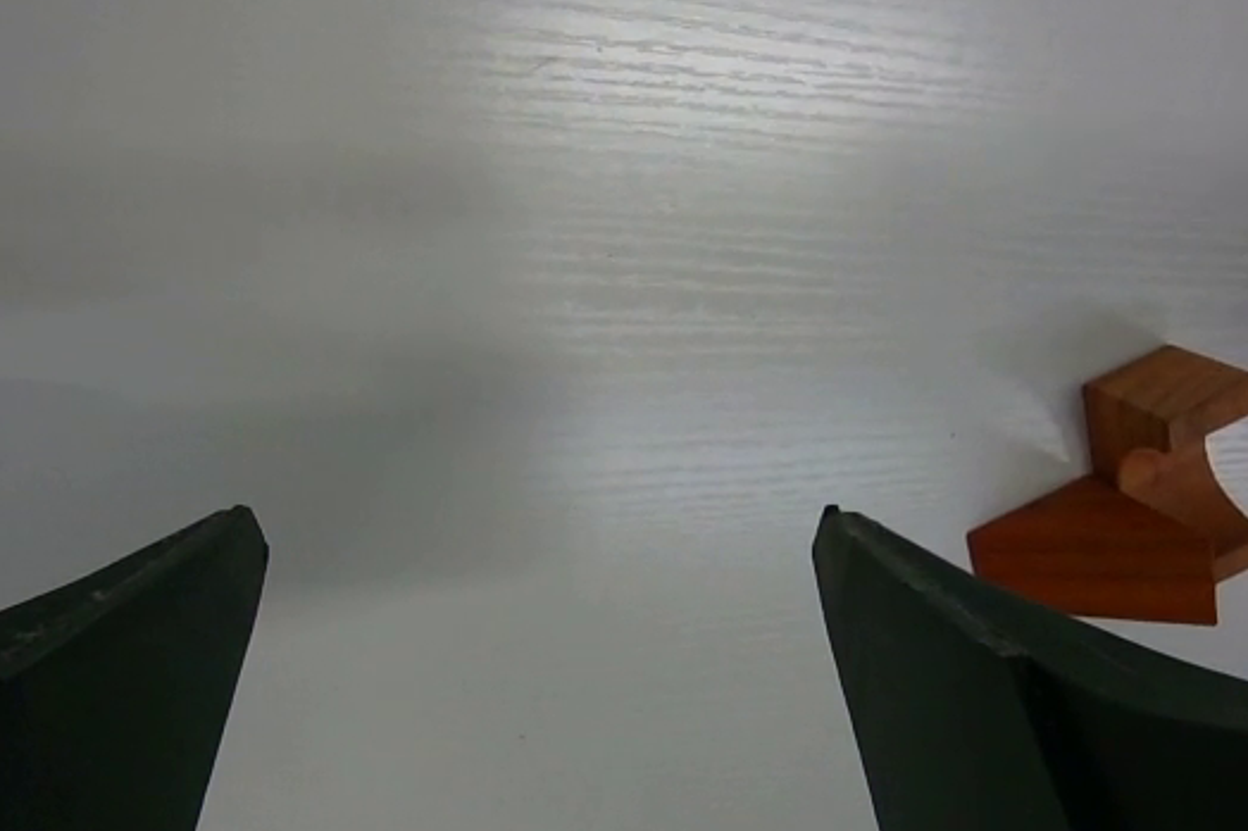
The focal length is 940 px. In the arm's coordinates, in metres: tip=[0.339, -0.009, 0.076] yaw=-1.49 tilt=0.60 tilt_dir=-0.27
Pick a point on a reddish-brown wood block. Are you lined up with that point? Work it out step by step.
Reddish-brown wood block: at (1134, 544)
Where the gripper would land if lowered vertically: (474, 404)
Offset right in the image ≈ 0.170 m
Offset up in the image ≈ -0.045 m
Image right, in the arm's axes = (cos(yaw), sin(yaw)) = (cos(-1.49), sin(-1.49)) = (0.081, -0.997)
Image up, in the arm's axes = (-sin(yaw), cos(yaw)) = (0.997, 0.081)
Move = offset right × image right + offset up × image up = 0.170 × (0.081, -0.997) + (-0.045) × (0.997, 0.081) = (-0.031, -0.173) m
New position = tip + move = (0.339, -0.009) + (-0.031, -0.173) = (0.308, -0.182) m
Distance to move = √((-0.031)² + (-0.173)²) = 0.176 m
Lined up (within 0.02 m)? 0.176 ≥ 0.02, so no
